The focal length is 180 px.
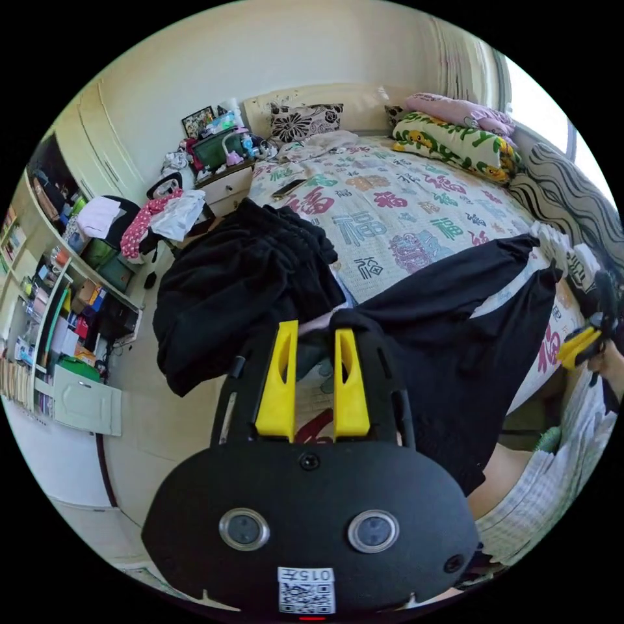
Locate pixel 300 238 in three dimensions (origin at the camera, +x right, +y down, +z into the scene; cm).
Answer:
(-2.1, -10.4, 22.8)

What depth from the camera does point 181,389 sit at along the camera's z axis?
19.7 cm

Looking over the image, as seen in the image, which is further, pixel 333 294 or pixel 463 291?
pixel 463 291

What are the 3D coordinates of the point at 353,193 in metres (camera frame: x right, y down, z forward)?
(0.177, -0.591, 0.745)

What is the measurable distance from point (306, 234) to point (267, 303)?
0.11 m

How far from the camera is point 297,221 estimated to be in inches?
10.43

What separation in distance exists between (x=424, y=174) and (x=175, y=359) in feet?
4.52

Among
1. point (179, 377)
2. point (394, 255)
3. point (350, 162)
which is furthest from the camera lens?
point (350, 162)

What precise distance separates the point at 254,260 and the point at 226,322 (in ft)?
0.28

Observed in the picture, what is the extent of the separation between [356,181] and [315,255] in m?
0.89

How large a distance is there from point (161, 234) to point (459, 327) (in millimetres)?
1486

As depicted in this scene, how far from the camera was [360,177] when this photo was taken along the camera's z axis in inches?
32.71

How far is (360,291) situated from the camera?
48.6 centimetres

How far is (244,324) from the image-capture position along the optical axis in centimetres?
20.0

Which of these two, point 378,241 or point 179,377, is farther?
point 378,241

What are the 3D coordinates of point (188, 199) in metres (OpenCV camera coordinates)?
(-0.961, -0.893, 1.006)

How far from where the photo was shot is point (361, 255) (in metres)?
0.55

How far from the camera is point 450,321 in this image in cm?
36.7

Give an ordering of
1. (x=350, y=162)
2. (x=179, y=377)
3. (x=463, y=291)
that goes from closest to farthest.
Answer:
(x=179, y=377) < (x=463, y=291) < (x=350, y=162)

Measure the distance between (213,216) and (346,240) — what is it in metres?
2.00

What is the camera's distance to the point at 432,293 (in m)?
0.39

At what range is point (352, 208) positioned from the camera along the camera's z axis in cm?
68.0
